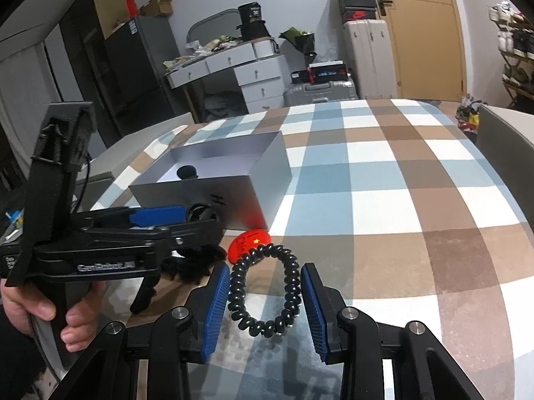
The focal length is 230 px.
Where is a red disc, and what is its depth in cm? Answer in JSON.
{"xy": [250, 239], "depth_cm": 21.0}
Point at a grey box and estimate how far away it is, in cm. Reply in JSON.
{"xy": [238, 165], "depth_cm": 29.9}
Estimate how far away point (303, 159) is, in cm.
31.4
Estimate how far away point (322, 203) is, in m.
0.23
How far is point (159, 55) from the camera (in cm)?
158.0
